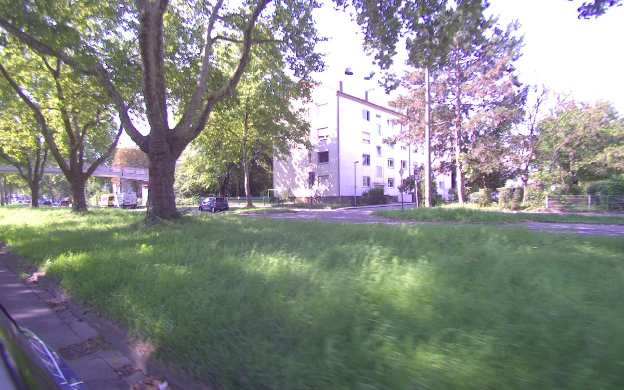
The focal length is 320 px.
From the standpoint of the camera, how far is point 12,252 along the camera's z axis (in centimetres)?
856

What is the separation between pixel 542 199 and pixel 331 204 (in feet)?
68.1

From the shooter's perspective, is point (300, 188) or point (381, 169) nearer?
point (300, 188)

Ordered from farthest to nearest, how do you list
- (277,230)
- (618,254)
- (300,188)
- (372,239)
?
(300,188) → (277,230) → (372,239) → (618,254)

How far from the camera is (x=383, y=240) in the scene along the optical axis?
6.88m

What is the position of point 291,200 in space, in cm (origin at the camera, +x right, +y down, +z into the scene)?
(-205, 85, 4191)

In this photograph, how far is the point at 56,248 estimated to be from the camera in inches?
298

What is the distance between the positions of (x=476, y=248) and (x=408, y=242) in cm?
126

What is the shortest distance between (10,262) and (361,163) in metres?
35.7

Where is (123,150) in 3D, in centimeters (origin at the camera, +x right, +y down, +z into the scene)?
(-3893, -895, 6882)

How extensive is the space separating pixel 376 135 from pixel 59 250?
40.0m

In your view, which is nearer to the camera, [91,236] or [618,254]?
[618,254]

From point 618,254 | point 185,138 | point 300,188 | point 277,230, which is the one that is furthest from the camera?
point 300,188

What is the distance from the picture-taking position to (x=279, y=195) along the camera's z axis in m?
43.3

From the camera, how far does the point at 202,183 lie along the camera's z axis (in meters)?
50.0

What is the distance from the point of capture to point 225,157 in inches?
1379

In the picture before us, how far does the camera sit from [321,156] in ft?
131

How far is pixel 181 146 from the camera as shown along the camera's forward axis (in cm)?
1125

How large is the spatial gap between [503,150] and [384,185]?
19.6 meters

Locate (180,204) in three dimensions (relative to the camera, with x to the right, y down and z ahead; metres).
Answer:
(-4.70, 0.38, 11.99)

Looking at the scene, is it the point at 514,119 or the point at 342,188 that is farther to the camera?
the point at 342,188

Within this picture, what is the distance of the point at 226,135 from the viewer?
3678 centimetres

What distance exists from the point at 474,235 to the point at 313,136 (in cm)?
3316
